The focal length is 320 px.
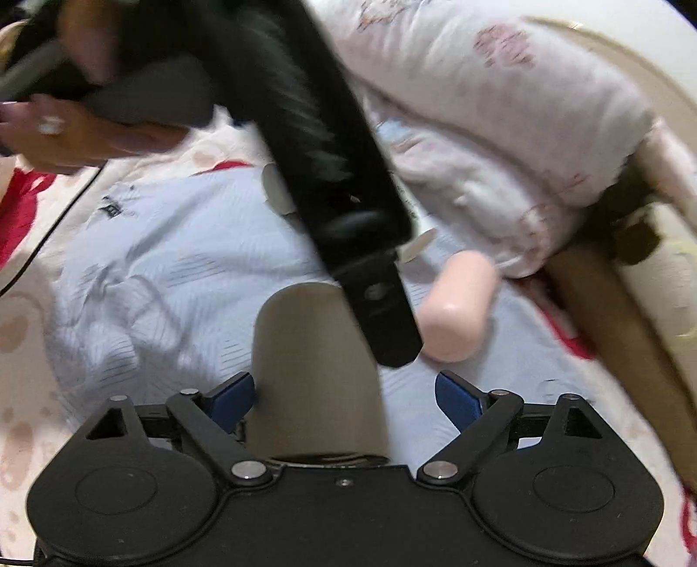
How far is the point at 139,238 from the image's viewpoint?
0.252 metres

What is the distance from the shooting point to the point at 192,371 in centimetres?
20.0

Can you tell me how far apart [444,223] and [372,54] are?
280mm

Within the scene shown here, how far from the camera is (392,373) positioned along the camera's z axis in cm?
24.9

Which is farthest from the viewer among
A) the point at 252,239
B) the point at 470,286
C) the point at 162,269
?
the point at 252,239

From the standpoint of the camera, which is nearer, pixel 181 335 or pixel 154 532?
pixel 154 532

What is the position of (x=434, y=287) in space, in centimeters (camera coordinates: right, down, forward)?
(7.8, -1.3, 27.1)

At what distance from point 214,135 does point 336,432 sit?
18.99 inches

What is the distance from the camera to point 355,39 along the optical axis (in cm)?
37.5

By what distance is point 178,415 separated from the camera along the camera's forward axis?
76 mm

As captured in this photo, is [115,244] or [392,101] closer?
[115,244]

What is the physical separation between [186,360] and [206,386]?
2.3cm

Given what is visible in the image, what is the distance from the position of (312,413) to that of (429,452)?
5.91 inches

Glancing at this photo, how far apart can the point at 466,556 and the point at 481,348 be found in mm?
286

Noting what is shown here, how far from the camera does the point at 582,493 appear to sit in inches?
1.55

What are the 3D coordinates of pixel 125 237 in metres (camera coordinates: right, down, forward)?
(-0.202, -0.061, 0.248)

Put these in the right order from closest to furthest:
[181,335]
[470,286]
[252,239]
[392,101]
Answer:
[181,335]
[470,286]
[252,239]
[392,101]

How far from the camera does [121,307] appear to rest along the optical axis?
0.205 m

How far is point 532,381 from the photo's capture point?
0.286 meters

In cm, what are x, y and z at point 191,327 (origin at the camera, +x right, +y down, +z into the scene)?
(-11.0, 1.8, 21.9)

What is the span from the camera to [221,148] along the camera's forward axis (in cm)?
41.2

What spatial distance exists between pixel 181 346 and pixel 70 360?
96 mm

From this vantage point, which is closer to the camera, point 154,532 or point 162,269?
point 154,532
